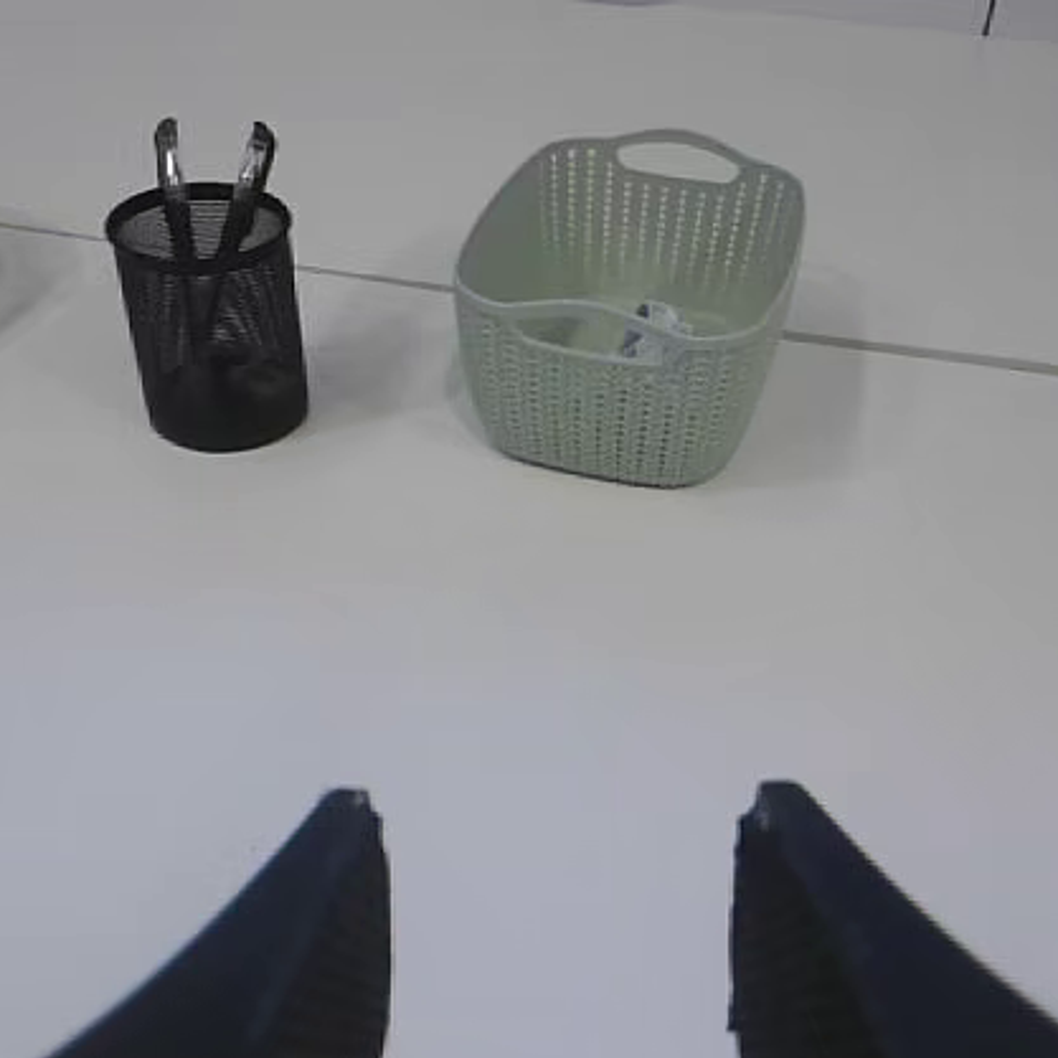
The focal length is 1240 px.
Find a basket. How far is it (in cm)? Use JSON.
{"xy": [589, 386], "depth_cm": 56.9}
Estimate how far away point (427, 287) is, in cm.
74.3
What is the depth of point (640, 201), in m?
0.738
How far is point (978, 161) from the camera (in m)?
0.926
